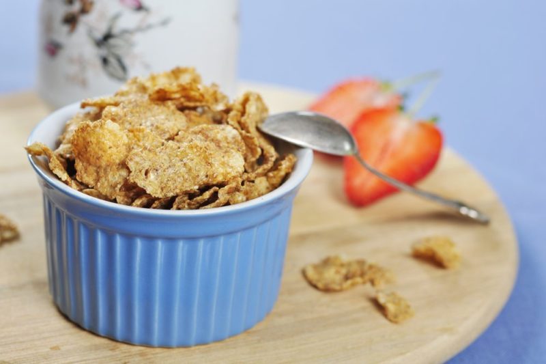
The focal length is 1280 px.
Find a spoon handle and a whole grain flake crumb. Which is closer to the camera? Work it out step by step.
Spoon handle: at (428, 194), depth ~ 49.3 cm
Whole grain flake crumb: at (345, 274), depth ~ 44.4 cm
Depths: 44.4 < 49.3
Closer to the camera: whole grain flake crumb
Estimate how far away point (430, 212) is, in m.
0.499
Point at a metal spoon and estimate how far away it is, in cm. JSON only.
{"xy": [345, 146], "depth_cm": 44.6}
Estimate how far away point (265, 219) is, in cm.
39.5
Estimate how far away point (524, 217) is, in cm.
54.9
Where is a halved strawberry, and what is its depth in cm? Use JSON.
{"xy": [390, 153], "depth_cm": 51.3}
